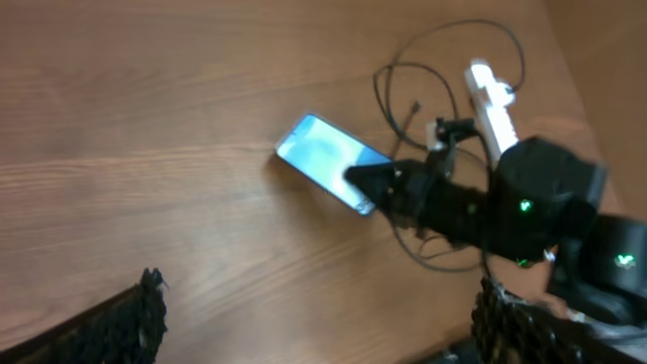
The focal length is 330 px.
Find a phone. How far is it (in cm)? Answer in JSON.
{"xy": [317, 147], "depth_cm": 42.3}
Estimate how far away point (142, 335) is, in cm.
8.4
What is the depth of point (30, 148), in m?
0.37
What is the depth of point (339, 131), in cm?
42.5
